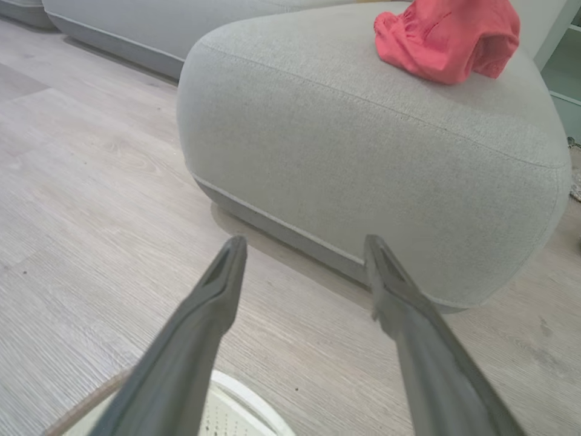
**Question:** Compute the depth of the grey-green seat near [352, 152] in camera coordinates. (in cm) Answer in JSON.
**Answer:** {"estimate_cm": 37.7}

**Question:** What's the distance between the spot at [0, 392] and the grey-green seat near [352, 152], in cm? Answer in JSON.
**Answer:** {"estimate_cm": 55.8}

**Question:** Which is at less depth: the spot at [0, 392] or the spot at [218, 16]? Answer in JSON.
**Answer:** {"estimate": "spot at [0, 392]"}

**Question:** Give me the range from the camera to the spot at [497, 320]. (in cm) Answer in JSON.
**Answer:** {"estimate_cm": 55.6}

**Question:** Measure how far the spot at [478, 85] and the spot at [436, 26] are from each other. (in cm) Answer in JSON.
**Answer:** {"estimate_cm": 10.0}

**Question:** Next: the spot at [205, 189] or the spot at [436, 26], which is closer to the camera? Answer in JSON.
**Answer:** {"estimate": "spot at [436, 26]"}

